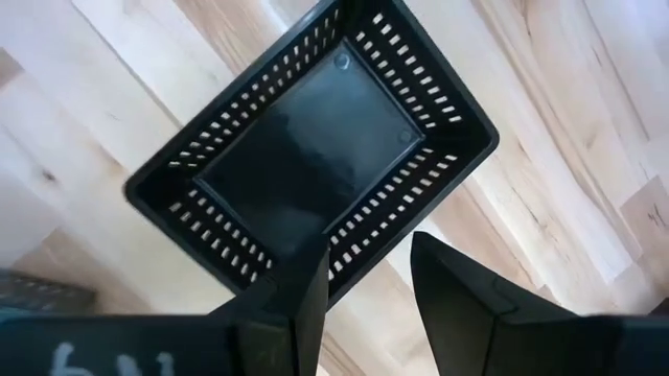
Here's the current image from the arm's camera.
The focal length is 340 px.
Relative to my fingers, the black basket at (x=314, y=167) is on my left.
Depth-wise, along the approach, the black basket at (x=314, y=167) lies in front of the fingers by 12.1 cm.
